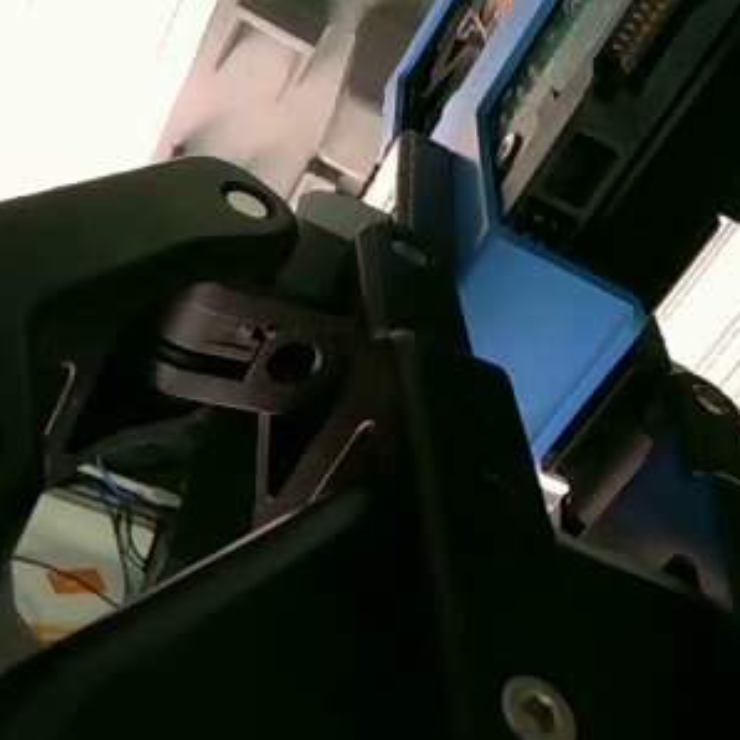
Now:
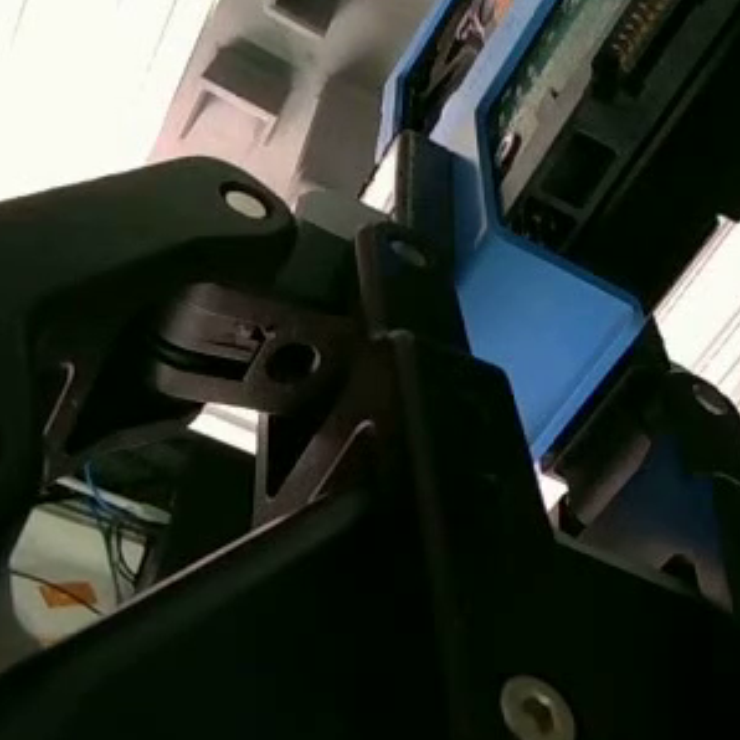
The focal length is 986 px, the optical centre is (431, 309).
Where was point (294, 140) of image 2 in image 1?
[330, 79]
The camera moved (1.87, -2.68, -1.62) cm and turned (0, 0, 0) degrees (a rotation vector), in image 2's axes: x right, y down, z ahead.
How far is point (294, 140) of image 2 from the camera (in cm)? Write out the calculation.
Match in image 1: (330, 79)
Lens distortion: small
Without the rotation = (330, 79) rotated by (0, 0, 0) degrees = (330, 79)
Shift in y = 79 - 140 = -61 px
Pixels from centre = 79 - 309 = -230 px
Depth = (focal length × move down - pixels from centre × move ahead) / shift = (986 × (-2.68) - (-230) × (-1.62)) / (-61) = (-2642.48 - 372.6) / (-61) = -3015.08 / (-61) = 49.4 cm
